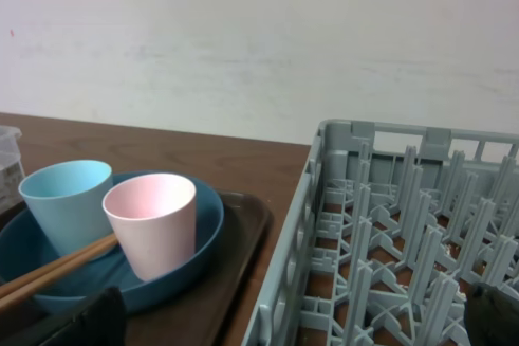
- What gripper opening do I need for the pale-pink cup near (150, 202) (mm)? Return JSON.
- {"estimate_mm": 69}
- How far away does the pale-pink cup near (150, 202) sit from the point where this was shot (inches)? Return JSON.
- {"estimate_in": 12.8}
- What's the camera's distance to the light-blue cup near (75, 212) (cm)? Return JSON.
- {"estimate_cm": 29.6}
